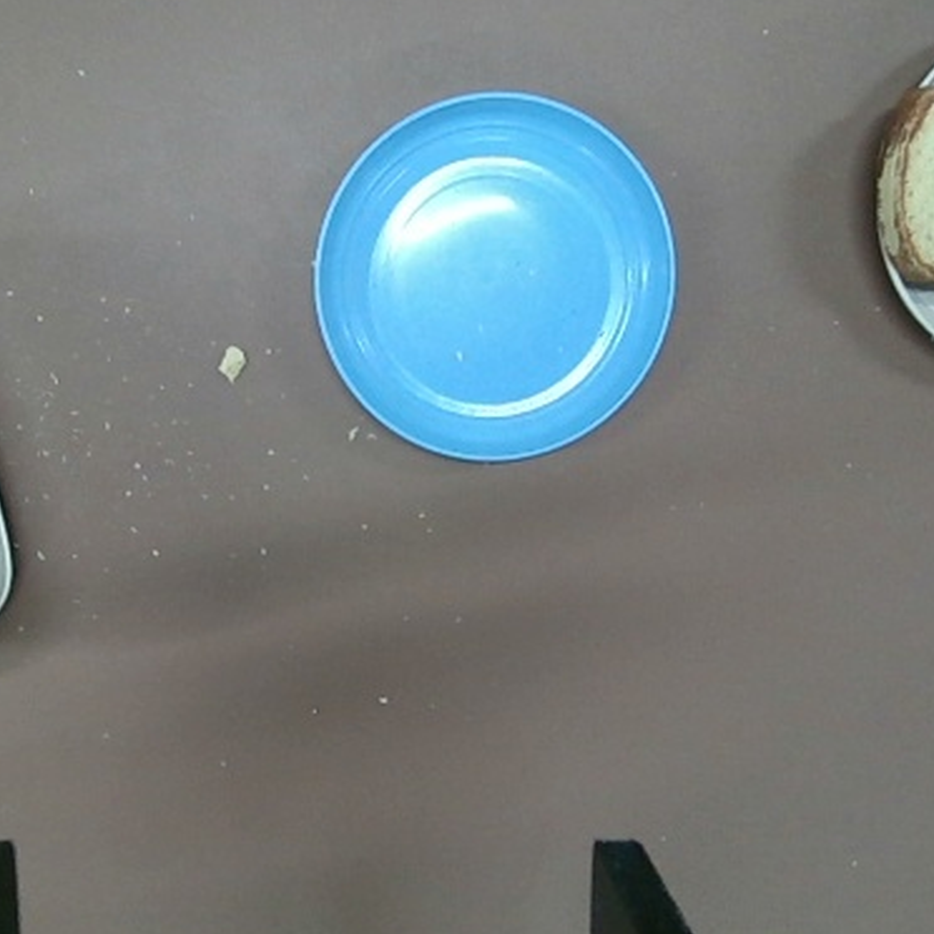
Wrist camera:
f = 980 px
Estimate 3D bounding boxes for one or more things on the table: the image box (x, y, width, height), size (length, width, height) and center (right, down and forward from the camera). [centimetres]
- blue plate: [314, 93, 361, 369]; [19.5, 19.4, 1.8]; [1.5, -10.4, 55.7] cm

